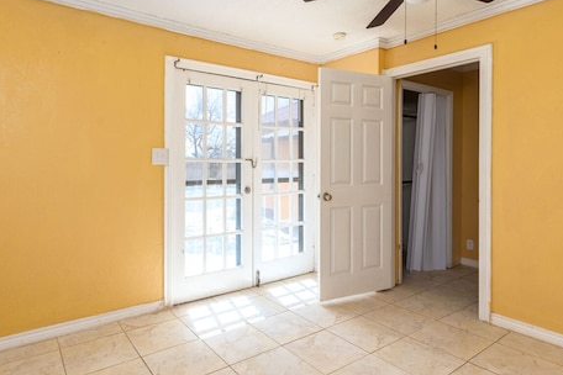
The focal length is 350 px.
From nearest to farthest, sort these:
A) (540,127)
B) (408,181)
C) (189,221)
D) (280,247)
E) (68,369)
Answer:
1. (68,369)
2. (540,127)
3. (189,221)
4. (280,247)
5. (408,181)

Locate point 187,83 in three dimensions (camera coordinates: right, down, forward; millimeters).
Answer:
(-799, -879, 2869)

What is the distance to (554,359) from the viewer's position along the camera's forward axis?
2.35 metres

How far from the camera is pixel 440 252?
13.6 ft

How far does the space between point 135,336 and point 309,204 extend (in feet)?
6.93

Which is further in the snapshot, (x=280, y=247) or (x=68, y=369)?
(x=280, y=247)

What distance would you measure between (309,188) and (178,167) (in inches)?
60.3

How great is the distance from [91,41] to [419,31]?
2.65 m

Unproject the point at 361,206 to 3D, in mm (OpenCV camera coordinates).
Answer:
(685, 157, 3197)

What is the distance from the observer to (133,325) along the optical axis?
2.61 m

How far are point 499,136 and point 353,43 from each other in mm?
1538

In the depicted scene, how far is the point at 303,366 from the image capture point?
217 cm

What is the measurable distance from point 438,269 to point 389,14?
299 centimetres

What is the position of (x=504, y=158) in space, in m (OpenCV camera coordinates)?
(1.60, -0.22, 2.69)

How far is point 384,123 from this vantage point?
328 cm

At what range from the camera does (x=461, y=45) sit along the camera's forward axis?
9.41 ft

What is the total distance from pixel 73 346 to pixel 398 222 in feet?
9.50

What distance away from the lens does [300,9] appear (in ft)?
8.52

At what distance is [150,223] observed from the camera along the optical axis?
9.08ft

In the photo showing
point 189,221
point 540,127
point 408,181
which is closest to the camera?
point 540,127

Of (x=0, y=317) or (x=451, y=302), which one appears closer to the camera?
(x=0, y=317)

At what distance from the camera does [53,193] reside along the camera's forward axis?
2.31m

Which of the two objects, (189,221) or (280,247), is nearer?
(189,221)
